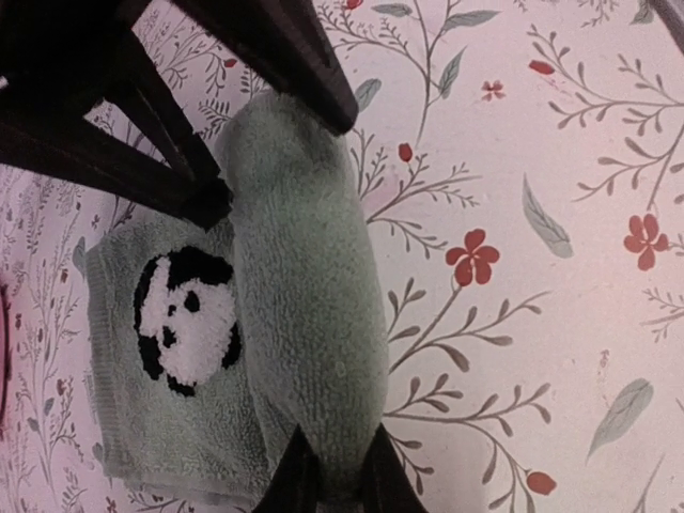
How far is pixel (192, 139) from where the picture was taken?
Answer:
11.1cm.
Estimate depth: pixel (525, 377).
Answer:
9.8cm.
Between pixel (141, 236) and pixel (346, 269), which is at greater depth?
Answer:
Pixel (141, 236).
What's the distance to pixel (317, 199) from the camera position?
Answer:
9.6cm.
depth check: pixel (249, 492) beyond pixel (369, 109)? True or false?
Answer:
False.
